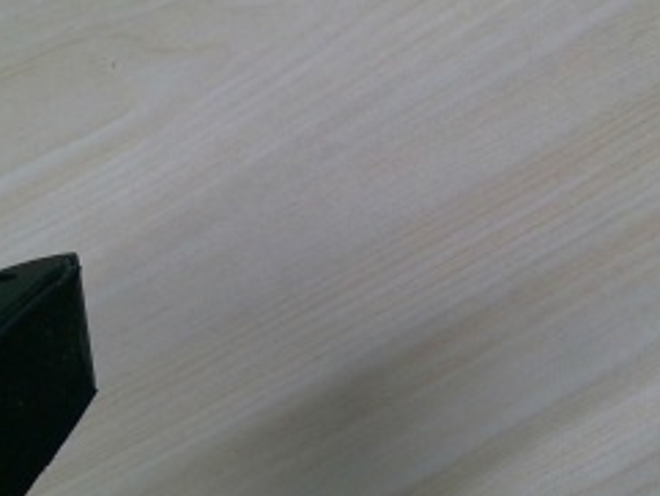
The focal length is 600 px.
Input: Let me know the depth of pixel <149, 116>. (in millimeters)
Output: 167 millimeters
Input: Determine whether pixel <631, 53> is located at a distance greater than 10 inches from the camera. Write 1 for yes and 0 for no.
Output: 0
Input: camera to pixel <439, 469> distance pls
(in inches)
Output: 5.6 inches
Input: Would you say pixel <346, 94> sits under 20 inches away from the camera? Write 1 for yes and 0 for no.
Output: 1
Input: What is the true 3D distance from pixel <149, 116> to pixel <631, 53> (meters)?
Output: 0.135 meters
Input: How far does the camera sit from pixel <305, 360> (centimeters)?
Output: 14.9 centimeters
